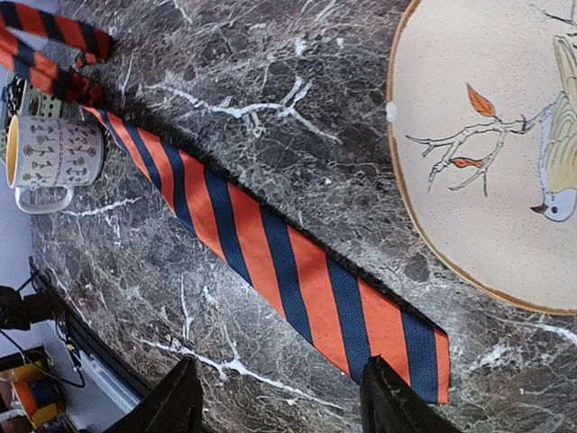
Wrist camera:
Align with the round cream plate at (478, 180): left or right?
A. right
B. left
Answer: A
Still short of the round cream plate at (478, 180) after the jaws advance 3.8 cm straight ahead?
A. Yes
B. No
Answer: A
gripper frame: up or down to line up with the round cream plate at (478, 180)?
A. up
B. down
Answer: A
